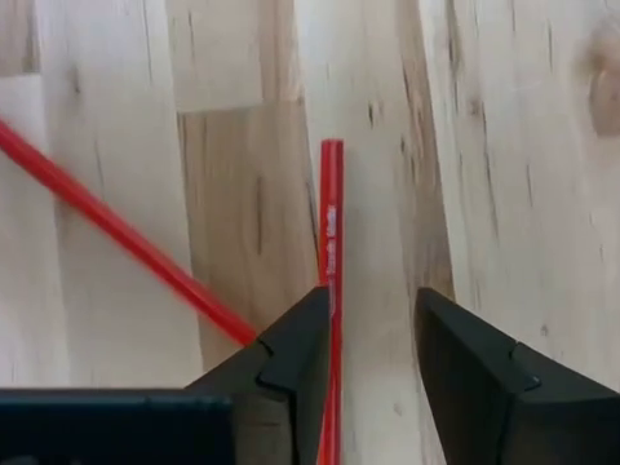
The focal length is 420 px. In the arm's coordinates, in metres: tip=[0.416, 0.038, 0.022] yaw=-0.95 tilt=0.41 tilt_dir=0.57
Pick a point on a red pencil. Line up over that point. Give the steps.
Red pencil: pixel (331, 246)
Spot straight below the gripper: (369, 298)
Gap right in the picture: about -0.013 m
Gap up in the picture: about 0.018 m
Picture right, in the arm's axes = (cos(yaw), sin(yaw)) = (cos(-0.95), sin(-0.95)) = (0.582, -0.813)
Picture up, in the arm's axes = (-sin(yaw), cos(yaw)) = (0.813, 0.582)
Move = gap right * picture right + gap up * picture up = -0.013 * (0.582, -0.813) + 0.018 * (0.813, 0.582) = (0.007, 0.021) m
Goal = tip + move = (0.416, 0.038) + (0.007, 0.021) = (0.423, 0.059) m
Length of the move = sqrt(0.007^2 + 0.021^2) = 0.022 m
Already lined up (within 0.02 m)? 0.022 >= 0.02, so no
